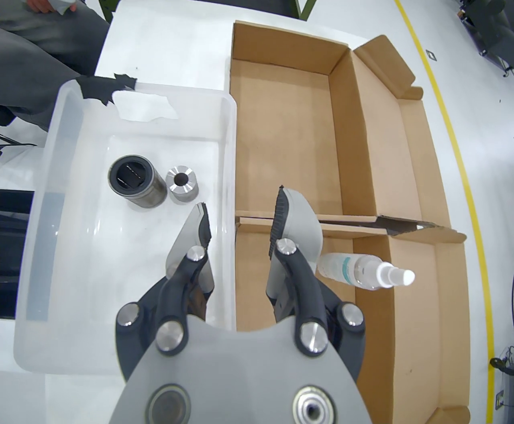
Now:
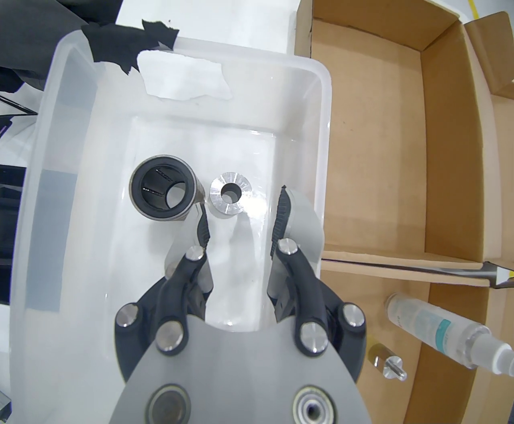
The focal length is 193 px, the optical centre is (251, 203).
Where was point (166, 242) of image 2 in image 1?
[138, 225]
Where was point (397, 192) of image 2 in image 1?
[315, 177]
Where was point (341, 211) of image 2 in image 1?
[272, 193]
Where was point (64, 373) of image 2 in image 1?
[54, 325]
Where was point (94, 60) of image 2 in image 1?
[84, 97]
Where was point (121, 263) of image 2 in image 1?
[102, 243]
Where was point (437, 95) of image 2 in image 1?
[339, 105]
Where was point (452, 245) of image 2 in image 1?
[357, 210]
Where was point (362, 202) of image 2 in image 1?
[288, 186]
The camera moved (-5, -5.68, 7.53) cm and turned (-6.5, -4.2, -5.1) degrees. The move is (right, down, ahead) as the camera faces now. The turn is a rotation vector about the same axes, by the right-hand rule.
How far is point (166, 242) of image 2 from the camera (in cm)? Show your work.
Same point in image 1: (138, 225)
Lens distortion: small
With the camera's turn undone = (138, 225) rotated by (6.5, 4.2, 5.1) degrees = (156, 194)
Parallax in y = 194 − 242 = -48 px
Pixels from centre = 194 − 203 = -9 px
Depth = (focal length × move down − pixels from centre × move ahead) ÷ parallax = (193 × (-5.68) − (-9) × 7.53) ÷ (-48) = (-1096.24 − (-67.77)) ÷ (-48) = -1028.47 ÷ (-48) = 21.4 cm
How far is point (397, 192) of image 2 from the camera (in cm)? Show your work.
Same point in image 1: (315, 177)
Lens distortion: too large to triangulate
Depth ≈ 24.1 cm
